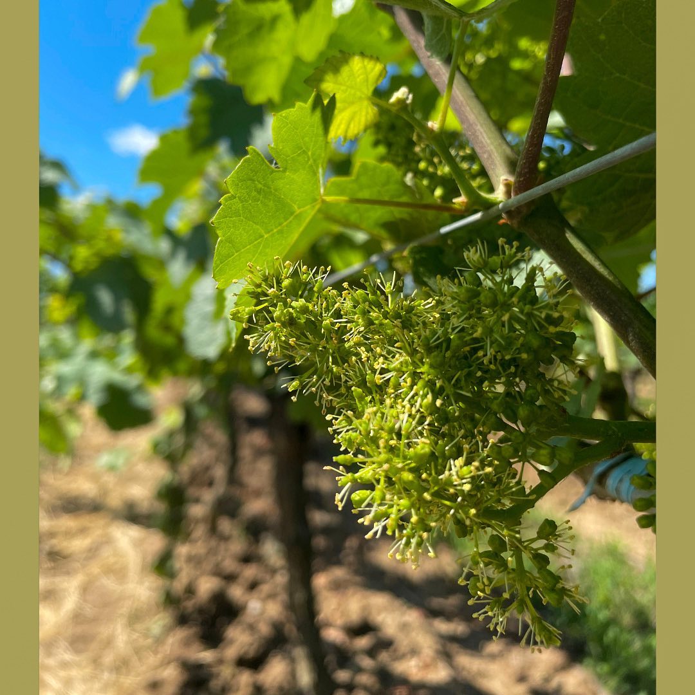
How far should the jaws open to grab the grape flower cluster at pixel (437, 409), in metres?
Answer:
Close to 0.068 m.
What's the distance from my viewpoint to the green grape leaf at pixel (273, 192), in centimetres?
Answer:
Approximately 28.4 cm.
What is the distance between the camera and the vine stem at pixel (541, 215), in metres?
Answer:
Roughly 0.264 m from the viewpoint.
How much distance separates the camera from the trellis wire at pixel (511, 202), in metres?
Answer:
The camera is 0.254 m from the trellis wire at pixel (511, 202).
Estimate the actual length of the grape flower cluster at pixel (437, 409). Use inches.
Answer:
About 4.5 in.
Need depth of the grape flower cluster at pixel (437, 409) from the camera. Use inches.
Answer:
Roughly 9.1 in.
